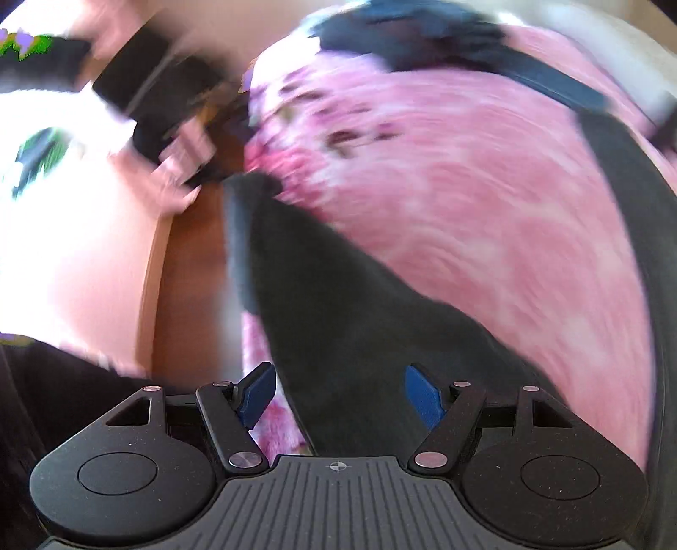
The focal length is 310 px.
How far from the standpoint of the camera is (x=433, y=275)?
274 mm

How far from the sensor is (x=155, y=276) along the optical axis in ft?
3.747

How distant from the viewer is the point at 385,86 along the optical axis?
1.437 feet

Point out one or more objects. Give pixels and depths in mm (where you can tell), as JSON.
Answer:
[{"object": "brown floor", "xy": [191, 271], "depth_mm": 1159}, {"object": "garment", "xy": [339, 330]}]

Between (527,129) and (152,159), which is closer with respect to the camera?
(152,159)

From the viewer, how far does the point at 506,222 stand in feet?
0.928

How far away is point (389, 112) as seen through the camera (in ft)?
1.306

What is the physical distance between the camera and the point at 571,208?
276mm

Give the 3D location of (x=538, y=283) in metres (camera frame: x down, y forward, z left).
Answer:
(-0.011, 0.248, -0.190)

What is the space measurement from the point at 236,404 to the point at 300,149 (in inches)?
15.21

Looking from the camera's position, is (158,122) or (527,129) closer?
(158,122)

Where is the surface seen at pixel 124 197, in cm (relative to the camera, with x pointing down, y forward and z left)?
(-37.4, 98.6, 80.5)

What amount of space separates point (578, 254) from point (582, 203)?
0.082 meters

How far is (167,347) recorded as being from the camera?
1.031 m

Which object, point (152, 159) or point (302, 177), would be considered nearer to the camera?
point (152, 159)

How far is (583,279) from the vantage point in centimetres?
23.9

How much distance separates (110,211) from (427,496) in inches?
48.90

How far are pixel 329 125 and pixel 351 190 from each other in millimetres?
143
